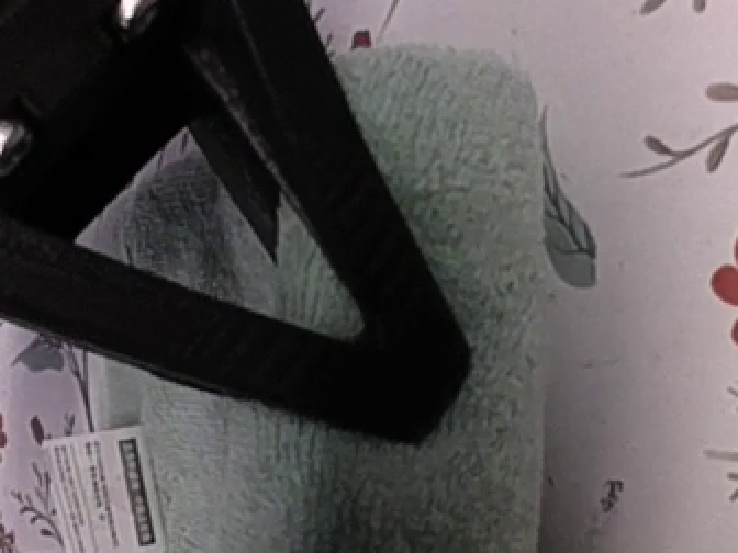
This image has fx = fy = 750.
- Give the depth of point x=618, y=534 relative to the camera.
- About 0.113 metres.
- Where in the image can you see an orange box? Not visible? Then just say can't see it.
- can't see it
- What's the length of the vector from point x=497, y=18 to point x=36, y=492?
- About 0.185 metres.
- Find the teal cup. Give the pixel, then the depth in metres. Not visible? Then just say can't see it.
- can't see it
- How far is point x=385, y=7 from the green towel at x=457, y=163? Not visible? Then just say can't see it.
- About 0.069 metres.
